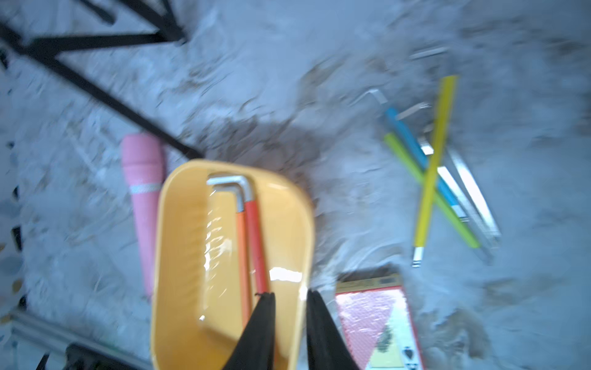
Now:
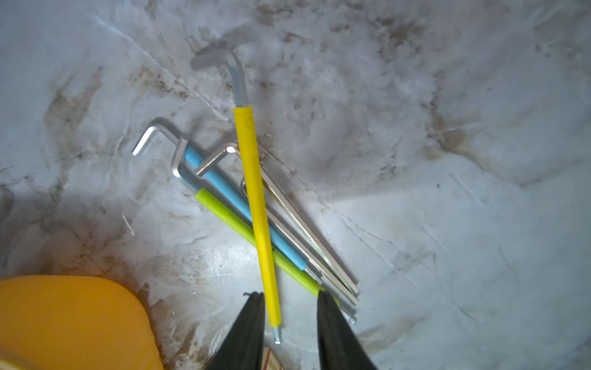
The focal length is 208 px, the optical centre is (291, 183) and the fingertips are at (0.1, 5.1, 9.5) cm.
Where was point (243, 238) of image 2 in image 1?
[411, 174]
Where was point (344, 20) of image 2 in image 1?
[524, 37]
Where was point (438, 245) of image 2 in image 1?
[581, 209]
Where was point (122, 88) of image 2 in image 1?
[356, 66]
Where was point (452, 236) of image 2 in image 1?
out of view
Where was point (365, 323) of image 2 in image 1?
[498, 272]
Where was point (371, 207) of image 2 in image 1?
[523, 166]
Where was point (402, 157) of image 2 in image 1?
[557, 130]
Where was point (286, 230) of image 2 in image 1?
[445, 173]
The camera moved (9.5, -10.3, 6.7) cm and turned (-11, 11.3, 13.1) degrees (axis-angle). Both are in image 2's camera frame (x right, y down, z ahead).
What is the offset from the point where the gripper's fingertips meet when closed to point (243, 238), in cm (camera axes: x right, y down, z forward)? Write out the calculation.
Same point in image 1: (411, 174)
Lens distortion: small
Corrected for the turn = (411, 174) rotated by (11, -11.3, -13.1) degrees = (356, 114)
Parallax in y = 114 − 238 = -124 px
Pixels from centre = 114 − 183 = -69 px
Depth = (focal length × move down − pixels from centre × move ahead) ÷ parallax = (208 × (-10.3) − (-69) × 6.7) ÷ (-124) = (-2142.4 − (-462.3)) ÷ (-124) = -1680.1 ÷ (-124) = 13.5 cm
Right of the camera ≈ -3.1 cm
Down from the camera ≈ 3.3 cm
From the fingertips = (right, down, depth) − fingertips = (-3.1, 3.3, 13.5) − (0.1, 5.1, 9.5) = (-3.2, -1.8, 4.0) cm
Would the fingertips close on that exact spot? no
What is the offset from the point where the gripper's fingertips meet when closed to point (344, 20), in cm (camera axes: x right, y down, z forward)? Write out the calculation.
Same point in image 1: (524, 37)
Lens distortion: small
Corrected for the turn = (524, 37) rotated by (11, -11.3, -13.1) degrees = (438, -46)
Parallax in x = 438 − 344 = 94 px
Pixels from centre = 438 − 291 = 147 px
Depth = (focal length × move right − pixels from centre × move ahead) ÷ parallax = (208 × 9.5 − 147 × 6.7) ÷ 94 = (1976 − 984.9) ÷ 94 = 991.1 ÷ 94 = 10.5 cm
Right of the camera ≈ 2.7 cm
Down from the camera ≈ -7.7 cm
From the fingertips = (right, down, depth) − fingertips = (2.7, -7.7, 10.5) − (0.1, 5.1, 9.5) = (2.6, -12.8, 1.0) cm
Would the fingertips close on that exact spot? no
